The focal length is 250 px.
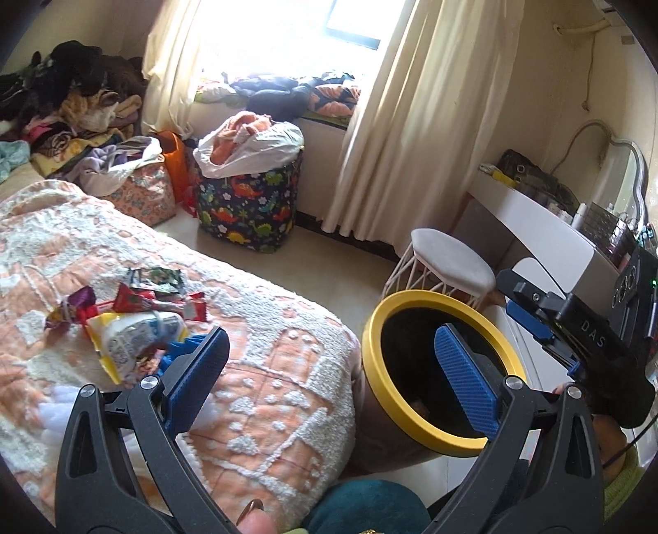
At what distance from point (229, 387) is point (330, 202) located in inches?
45.75

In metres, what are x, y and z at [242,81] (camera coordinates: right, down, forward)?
(-0.533, -1.111, 1.211)

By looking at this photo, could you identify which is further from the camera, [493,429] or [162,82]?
[162,82]

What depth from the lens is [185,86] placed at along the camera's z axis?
3.475 feet

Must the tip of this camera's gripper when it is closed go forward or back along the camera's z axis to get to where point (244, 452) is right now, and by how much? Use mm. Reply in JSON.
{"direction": "forward", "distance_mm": 21}

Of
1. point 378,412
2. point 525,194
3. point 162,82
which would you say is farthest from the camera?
point 162,82

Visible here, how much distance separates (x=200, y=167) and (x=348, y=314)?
92.5cm

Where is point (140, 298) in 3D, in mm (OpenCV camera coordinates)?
(-170, 33, 182)

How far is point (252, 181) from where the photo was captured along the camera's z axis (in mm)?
960

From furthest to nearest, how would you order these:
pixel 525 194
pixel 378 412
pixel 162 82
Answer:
pixel 162 82 → pixel 525 194 → pixel 378 412

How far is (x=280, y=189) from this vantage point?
1.052 m

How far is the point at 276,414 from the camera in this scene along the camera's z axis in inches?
7.58

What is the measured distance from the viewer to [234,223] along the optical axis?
1.084 m

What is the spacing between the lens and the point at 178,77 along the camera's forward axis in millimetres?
984

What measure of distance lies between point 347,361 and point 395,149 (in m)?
1.067

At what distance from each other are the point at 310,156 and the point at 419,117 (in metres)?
0.599

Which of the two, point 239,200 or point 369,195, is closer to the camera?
point 239,200

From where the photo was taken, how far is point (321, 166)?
1.284 metres

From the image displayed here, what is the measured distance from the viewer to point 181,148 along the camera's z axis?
121.4cm

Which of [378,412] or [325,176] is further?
[325,176]

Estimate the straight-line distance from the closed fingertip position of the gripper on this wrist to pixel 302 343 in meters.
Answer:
0.155

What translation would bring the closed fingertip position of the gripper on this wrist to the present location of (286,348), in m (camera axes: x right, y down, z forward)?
(-0.044, 0.059, 0.127)

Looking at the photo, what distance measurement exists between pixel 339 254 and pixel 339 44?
1694 millimetres

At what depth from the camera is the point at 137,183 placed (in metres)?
0.906

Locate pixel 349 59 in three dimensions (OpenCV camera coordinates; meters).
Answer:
(0.168, -1.604, 1.532)

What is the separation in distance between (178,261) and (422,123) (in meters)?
1.172

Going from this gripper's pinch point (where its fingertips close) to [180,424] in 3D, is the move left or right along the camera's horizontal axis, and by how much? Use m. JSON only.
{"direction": "left", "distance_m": 0.048}
